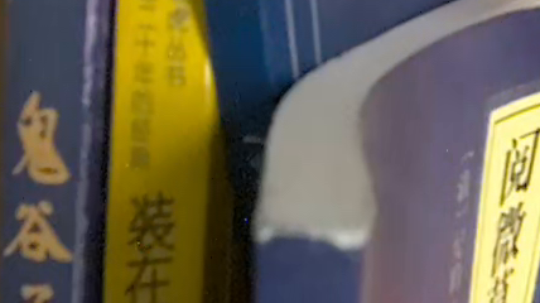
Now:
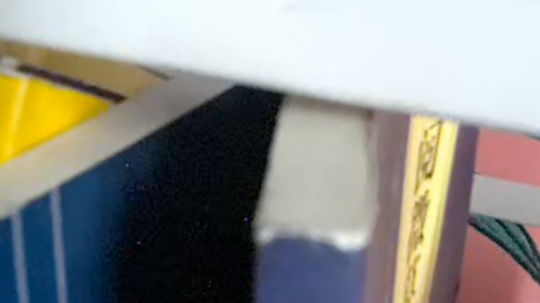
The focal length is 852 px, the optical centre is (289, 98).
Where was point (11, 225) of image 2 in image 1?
out of view
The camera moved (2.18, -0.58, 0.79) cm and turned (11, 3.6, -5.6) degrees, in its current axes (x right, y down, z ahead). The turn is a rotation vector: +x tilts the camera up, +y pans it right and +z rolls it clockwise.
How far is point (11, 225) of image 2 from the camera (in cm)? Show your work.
In image 1: out of view, so can't triangulate
Estimated depth ≈ 8.4 cm
